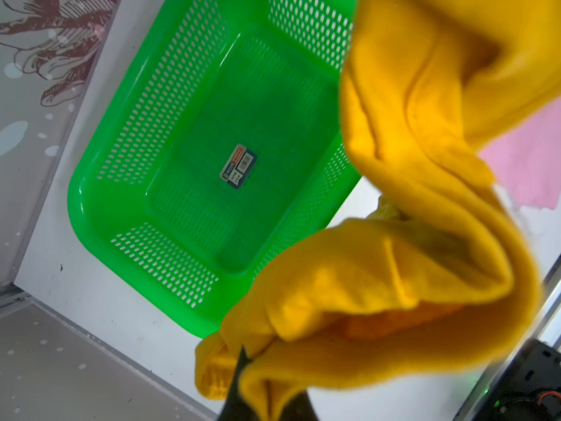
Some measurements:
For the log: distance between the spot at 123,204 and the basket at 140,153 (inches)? 2.8in
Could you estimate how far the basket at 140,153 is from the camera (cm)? 30.1cm
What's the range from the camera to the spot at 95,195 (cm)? 27.4cm
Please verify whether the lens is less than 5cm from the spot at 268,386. no
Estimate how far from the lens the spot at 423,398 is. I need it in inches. 14.2in
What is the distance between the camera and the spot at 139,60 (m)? 0.240m
